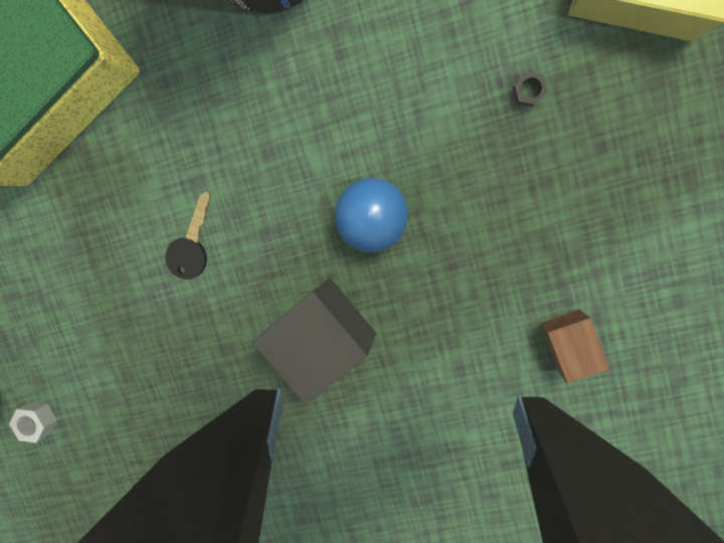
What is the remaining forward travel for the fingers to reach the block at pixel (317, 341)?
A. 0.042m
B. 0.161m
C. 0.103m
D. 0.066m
D. 0.066m

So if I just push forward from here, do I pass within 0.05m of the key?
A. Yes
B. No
B. No

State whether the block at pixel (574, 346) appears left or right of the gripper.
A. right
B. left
A. right

